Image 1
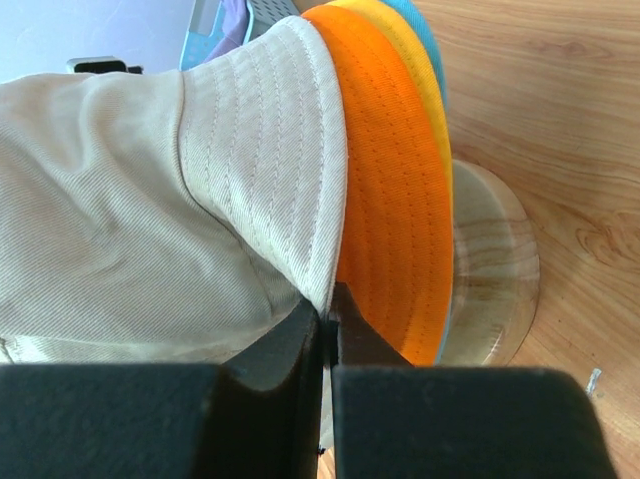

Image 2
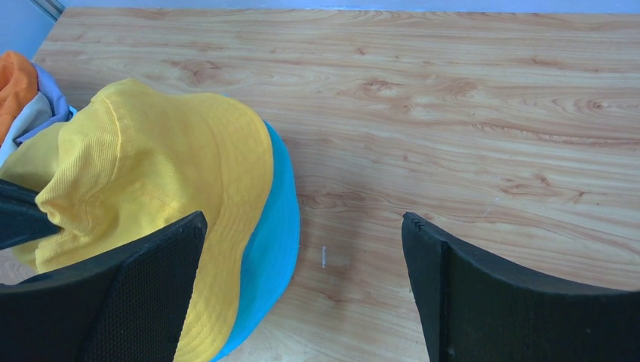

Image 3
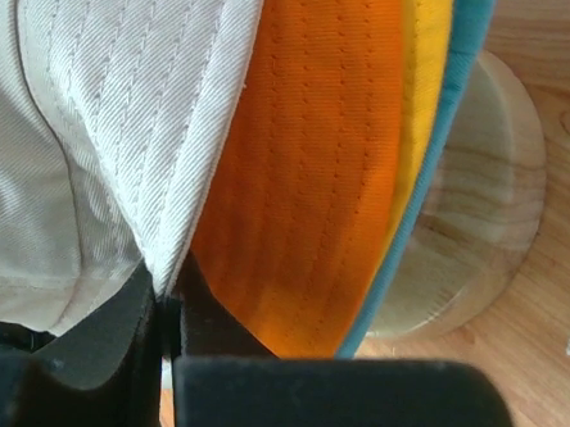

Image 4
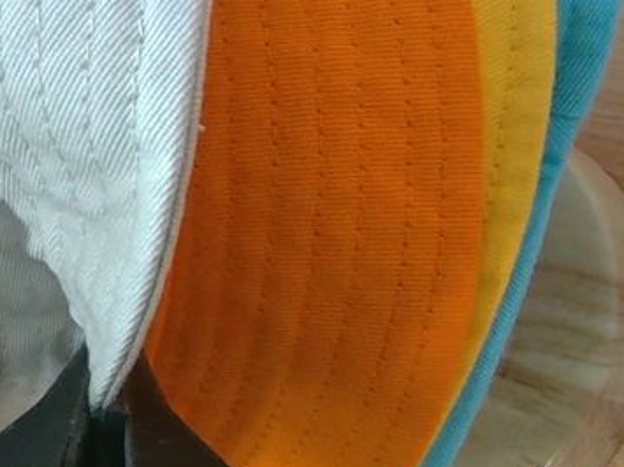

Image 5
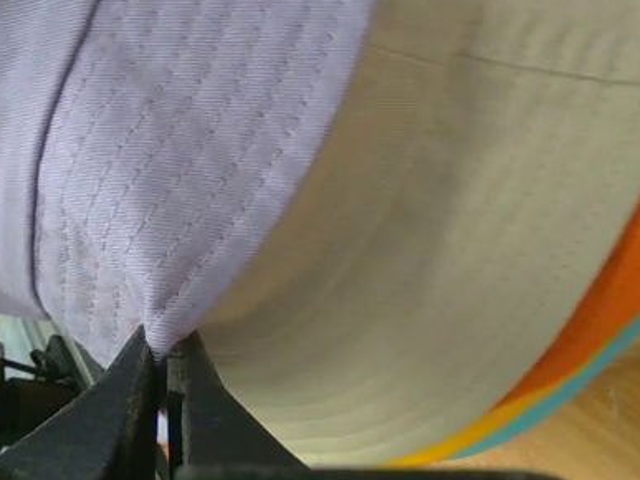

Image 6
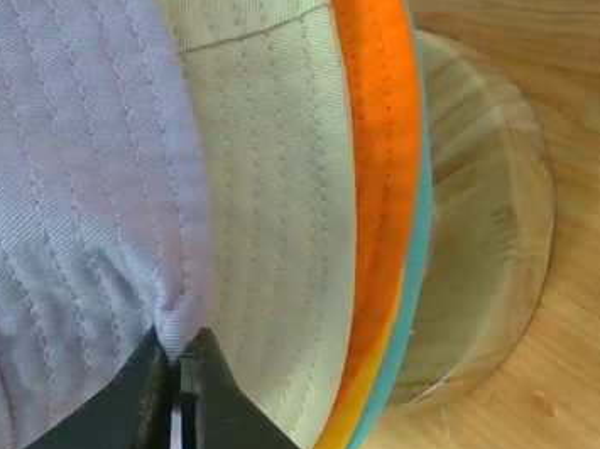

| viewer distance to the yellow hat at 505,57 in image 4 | 0.133 meters |
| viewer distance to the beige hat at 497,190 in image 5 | 0.156 meters |
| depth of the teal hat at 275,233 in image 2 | 0.299 meters |
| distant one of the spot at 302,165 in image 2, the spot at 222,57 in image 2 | the spot at 222,57 in image 2 |
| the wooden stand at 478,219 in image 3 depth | 0.238 meters |
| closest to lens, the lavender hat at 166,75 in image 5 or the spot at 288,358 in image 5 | the lavender hat at 166,75 in image 5 |
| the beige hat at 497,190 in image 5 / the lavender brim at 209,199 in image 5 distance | 0.062 meters |
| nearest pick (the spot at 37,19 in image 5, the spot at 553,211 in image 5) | the spot at 37,19 in image 5 |
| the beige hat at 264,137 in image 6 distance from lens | 0.143 meters |
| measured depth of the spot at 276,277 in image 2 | 0.293 meters |
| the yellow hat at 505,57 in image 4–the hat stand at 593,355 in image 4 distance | 0.135 meters |
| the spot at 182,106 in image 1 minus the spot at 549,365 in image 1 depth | -0.080 meters |
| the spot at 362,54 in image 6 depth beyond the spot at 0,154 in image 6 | 0.033 meters |
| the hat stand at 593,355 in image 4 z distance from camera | 0.241 meters |
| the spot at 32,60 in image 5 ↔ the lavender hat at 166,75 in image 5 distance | 0.025 meters |
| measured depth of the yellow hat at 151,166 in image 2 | 0.181 meters |
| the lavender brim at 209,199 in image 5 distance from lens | 0.130 meters |
